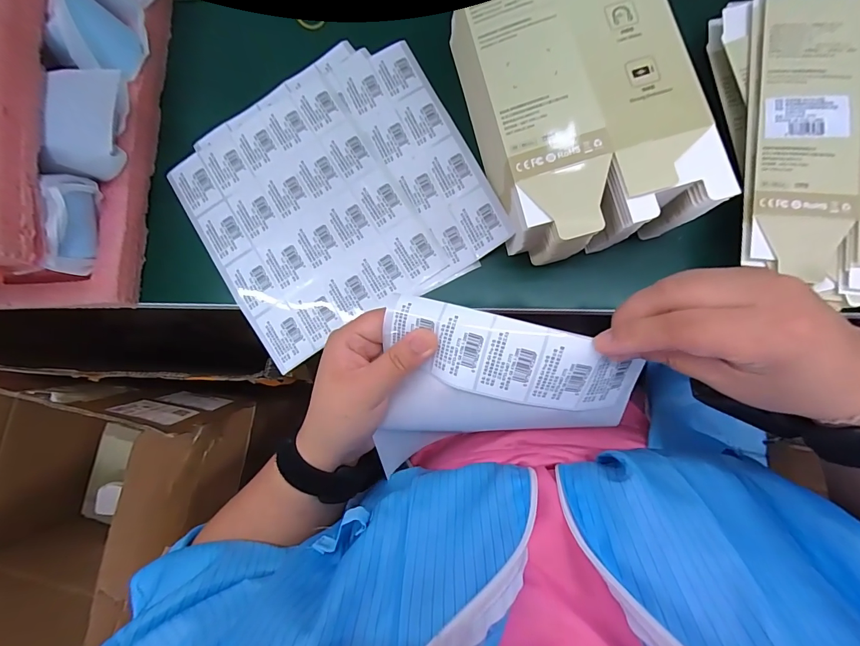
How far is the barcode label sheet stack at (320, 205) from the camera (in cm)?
32.7
